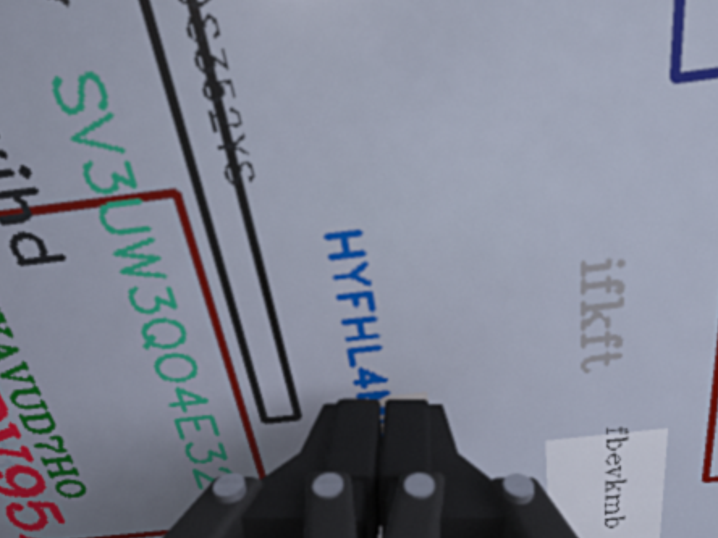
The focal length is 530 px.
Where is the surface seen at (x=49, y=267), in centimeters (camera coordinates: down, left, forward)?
(0.0, 5.8, 10.7)

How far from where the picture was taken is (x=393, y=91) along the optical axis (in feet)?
0.29

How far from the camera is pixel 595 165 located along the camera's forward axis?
0.09 metres

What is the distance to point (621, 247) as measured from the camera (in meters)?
0.10

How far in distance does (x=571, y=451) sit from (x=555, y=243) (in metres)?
0.05

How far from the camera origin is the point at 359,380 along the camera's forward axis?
0.366 feet

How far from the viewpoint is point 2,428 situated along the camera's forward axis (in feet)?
0.41

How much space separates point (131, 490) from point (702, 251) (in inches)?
5.25

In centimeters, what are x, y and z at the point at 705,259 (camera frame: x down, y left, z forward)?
(-0.2, -6.6, 9.4)

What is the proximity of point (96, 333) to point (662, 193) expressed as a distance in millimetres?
113

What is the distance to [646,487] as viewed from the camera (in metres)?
0.12

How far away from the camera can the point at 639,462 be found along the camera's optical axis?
11.4 centimetres

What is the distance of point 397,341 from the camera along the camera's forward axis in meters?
0.11

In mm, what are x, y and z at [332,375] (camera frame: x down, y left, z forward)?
(22, 5, 112)

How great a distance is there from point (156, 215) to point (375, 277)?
42 millimetres

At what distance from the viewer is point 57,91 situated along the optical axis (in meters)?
0.09
